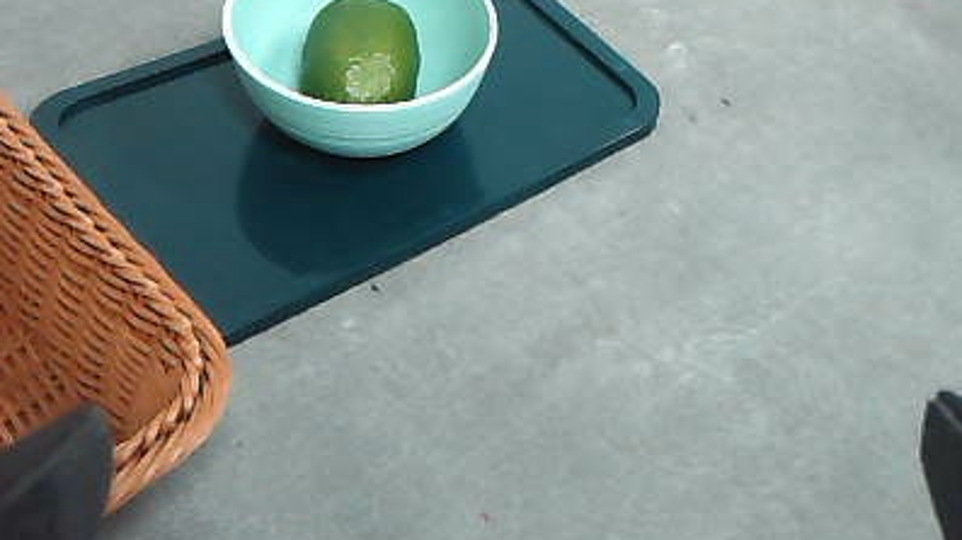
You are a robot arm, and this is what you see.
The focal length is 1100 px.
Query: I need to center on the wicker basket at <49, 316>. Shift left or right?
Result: left
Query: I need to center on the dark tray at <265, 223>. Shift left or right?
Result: left
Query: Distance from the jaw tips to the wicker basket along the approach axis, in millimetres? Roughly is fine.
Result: 255 millimeters
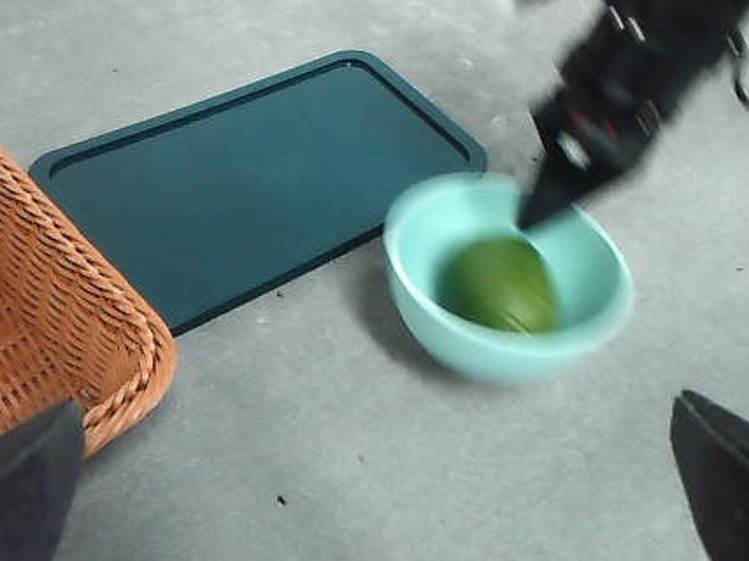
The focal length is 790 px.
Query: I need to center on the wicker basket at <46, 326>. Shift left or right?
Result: left
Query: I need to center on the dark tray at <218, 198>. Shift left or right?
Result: left
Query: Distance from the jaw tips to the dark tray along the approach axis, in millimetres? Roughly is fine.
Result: 365 millimeters
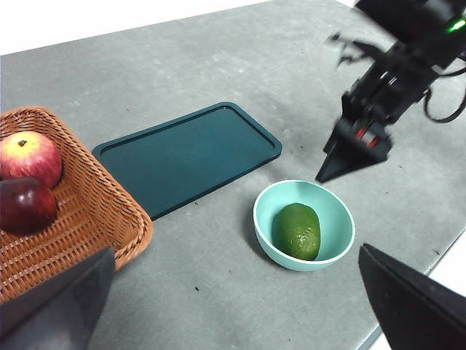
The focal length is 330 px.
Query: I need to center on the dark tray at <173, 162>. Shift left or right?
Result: left
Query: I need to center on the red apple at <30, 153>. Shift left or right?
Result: left
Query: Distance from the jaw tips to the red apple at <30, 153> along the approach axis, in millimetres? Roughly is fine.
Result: 269 millimeters
